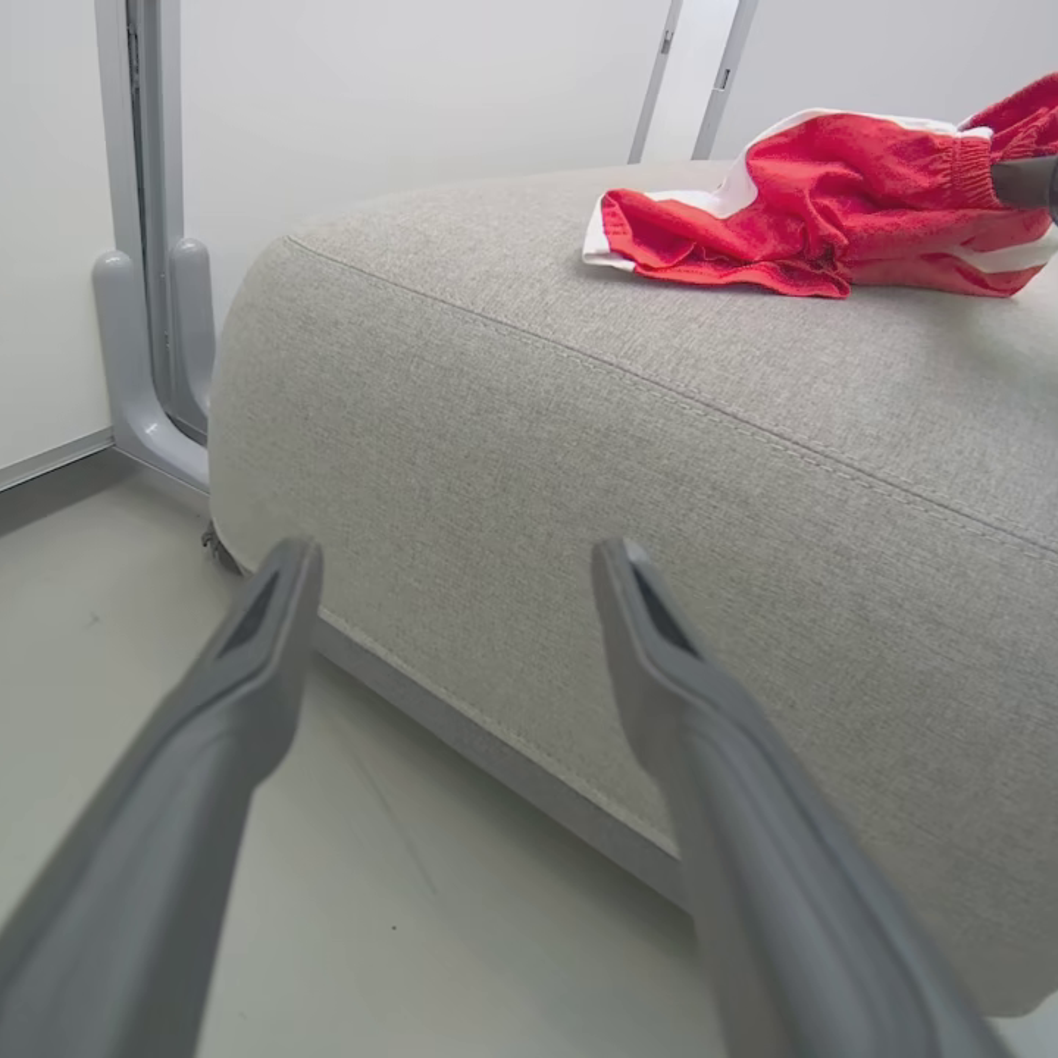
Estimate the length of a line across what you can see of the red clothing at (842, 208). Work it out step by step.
True size ≈ 8.6 cm
Endpoints: (828, 110), (854, 283)
Size in the image = √((854 - 828)² + (283 - 110)²) = 175 px
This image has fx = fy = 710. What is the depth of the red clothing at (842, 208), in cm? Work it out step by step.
Depth = focal length × true size / size in the image = 710 × 8.6 / 175 = 34.9 cm
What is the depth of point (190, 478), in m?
0.651
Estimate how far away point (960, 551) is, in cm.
25.4
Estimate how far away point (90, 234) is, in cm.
56.7
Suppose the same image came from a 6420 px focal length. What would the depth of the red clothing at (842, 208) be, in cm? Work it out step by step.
Depth = focal length × true size / size in the image = 6420 × 8.6 / 175 = 315.5 cm
